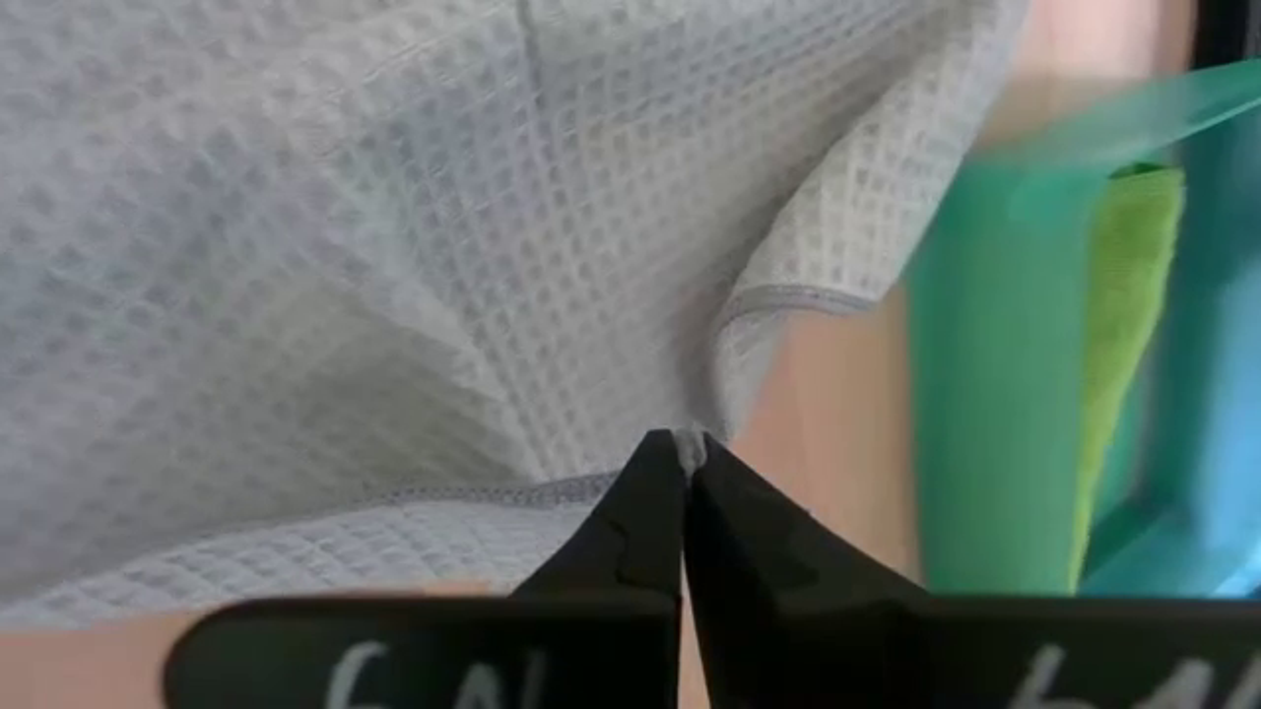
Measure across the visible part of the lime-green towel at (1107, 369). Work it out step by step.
Actual size: about 13.4 cm
Edges: (1073, 547), (1147, 166)
Size in the image = sqrt((1147 - 1073)^2 + (547 - 166)^2) = 388 px
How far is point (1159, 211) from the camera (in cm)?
19.9
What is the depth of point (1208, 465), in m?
0.35
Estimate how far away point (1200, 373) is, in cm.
33.2
